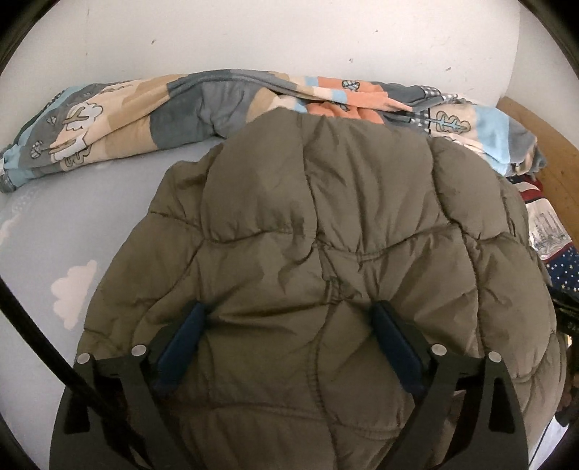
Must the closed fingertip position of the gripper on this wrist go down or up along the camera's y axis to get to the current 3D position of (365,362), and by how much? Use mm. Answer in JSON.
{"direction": "down", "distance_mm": 24}

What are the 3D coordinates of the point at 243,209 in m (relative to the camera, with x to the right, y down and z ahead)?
(-0.024, -0.017, 0.117)

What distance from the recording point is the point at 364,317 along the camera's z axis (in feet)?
0.350

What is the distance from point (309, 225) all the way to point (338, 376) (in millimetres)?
77

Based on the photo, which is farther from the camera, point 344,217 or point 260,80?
point 260,80

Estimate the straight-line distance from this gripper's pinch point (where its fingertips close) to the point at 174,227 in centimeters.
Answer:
8.5

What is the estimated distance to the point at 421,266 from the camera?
0.347 feet

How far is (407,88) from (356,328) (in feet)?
2.075

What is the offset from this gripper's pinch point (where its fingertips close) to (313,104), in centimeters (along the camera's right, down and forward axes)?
(4.8, -28.7, 22.3)

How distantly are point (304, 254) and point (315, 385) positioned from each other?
6.6 cm

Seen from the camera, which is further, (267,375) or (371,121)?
(371,121)

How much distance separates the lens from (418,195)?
117 mm

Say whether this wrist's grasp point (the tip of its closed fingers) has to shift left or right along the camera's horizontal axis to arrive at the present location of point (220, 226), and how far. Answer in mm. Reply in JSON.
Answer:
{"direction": "left", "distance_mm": 38}

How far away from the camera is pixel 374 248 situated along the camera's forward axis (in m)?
0.114

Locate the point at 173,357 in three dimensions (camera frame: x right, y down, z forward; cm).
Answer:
(-4.6, 4.6, 7.1)

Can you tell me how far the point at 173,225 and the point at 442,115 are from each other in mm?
636

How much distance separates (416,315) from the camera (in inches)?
3.78

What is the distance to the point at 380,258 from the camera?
0.114 meters

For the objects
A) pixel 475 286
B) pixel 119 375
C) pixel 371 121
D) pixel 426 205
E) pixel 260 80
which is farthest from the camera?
pixel 371 121

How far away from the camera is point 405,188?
117 mm

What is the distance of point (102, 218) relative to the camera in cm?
23.3

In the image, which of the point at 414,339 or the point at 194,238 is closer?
the point at 414,339

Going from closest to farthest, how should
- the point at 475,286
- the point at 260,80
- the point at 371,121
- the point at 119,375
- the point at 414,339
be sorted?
the point at 119,375 < the point at 414,339 < the point at 475,286 < the point at 260,80 < the point at 371,121

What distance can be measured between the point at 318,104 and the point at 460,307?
402mm

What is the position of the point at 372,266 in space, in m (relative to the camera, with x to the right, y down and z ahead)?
(0.046, 0.014, 0.113)

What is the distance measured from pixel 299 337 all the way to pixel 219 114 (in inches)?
15.05

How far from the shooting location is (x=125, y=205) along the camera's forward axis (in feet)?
0.836
